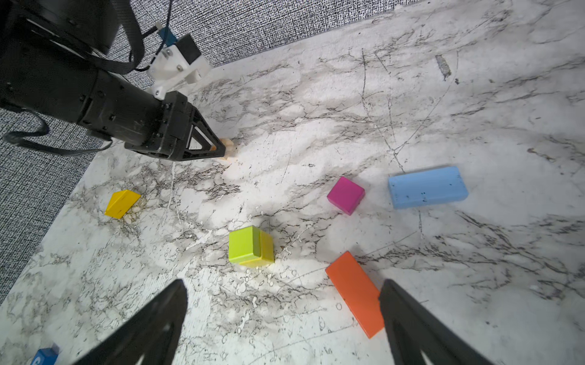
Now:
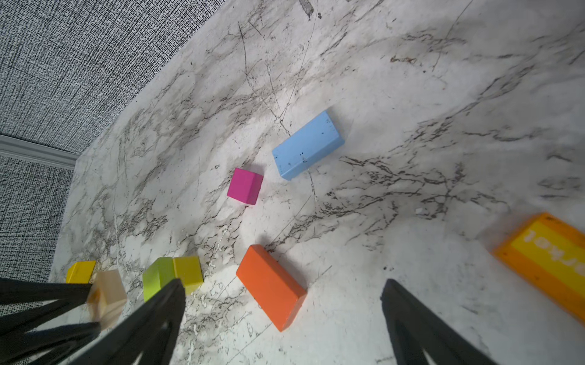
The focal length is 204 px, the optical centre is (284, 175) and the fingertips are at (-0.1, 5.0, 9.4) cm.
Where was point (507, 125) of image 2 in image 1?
out of view
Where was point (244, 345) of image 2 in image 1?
[312, 335]
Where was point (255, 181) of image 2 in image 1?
[359, 196]
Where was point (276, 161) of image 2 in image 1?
[392, 189]
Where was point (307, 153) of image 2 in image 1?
[429, 195]
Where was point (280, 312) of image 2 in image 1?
[370, 322]
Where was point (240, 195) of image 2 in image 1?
[343, 202]
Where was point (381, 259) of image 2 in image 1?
[485, 314]
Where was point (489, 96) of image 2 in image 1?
out of view
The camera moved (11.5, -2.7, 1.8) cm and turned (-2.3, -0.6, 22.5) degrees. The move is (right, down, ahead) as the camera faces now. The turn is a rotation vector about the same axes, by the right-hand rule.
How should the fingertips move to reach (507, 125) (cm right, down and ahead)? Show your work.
Same point in image 1: out of view, so can't triangulate
Estimated depth ≈ 11.9 cm
Right of the camera ≈ 13.0 cm
Down from the camera ≈ -2.7 cm
Offset = (right, down, depth) − fingertips = (13.0, -2.7, 11.9) − (-0.1, 5.0, 9.4) = (13.1, -7.7, 2.5) cm
If I closed now, would that point be between the fingertips? no
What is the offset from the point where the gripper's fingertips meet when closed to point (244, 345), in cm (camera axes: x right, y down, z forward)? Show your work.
Same point in image 1: (312, 335)
Lens distortion: small
Without the rotation = (312, 335) rotated by (2.3, 0.6, -22.5) degrees = (369, 300)
Parallax in x = 369 − 244 = 125 px
Pixels from centre = 369 − 284 = 85 px
Depth = (focal length × move right − pixels from centre × move ahead) ÷ parallax = (204 × 11.5 − 85 × 1.8) ÷ 125 = (2346 − 153) ÷ 125 = 2193 ÷ 125 = 17.5 cm
Right of the camera ≈ -3.4 cm
Down from the camera ≈ 13.7 cm
Offset = (right, down, depth) − fingertips = (-3.4, 13.7, 17.5) − (-0.1, 5.0, 9.4) = (-3.3, 8.7, 8.1) cm
If I closed now, would that point be between the fingertips? no
